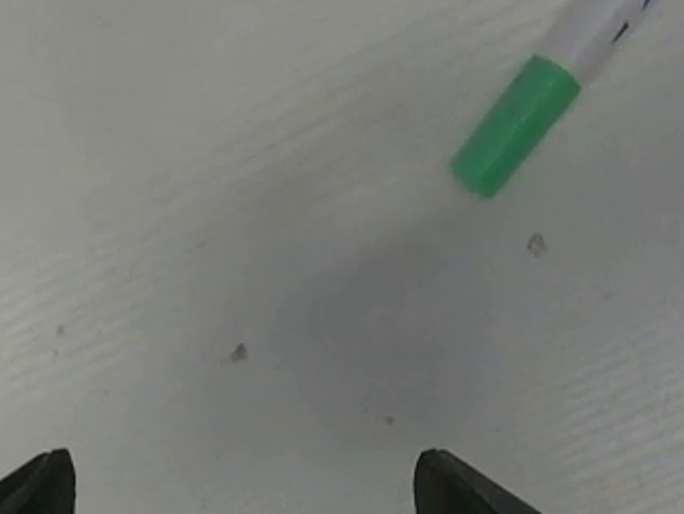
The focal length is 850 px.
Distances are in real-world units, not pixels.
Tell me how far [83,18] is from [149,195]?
0.05 metres

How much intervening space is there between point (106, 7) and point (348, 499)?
0.14 m

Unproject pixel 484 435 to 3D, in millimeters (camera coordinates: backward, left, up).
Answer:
(-210, -35, -44)

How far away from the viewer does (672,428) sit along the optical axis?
0.21 meters

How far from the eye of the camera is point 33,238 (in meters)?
0.21

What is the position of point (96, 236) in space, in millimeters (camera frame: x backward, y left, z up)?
(-213, 63, 5)

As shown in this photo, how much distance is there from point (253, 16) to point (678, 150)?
0.10 meters

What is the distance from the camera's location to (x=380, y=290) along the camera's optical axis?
0.21 meters

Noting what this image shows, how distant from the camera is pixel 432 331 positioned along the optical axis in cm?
20.8

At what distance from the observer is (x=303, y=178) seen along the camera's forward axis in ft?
0.68

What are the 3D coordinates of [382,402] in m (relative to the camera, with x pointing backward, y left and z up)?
(-0.211, -0.010, -0.036)

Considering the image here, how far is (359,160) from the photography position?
0.673 feet

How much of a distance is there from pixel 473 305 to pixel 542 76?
5.4cm

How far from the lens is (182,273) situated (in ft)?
0.69

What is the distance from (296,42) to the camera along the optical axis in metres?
0.20

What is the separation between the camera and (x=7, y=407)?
0.22 meters

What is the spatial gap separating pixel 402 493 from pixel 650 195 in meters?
0.09
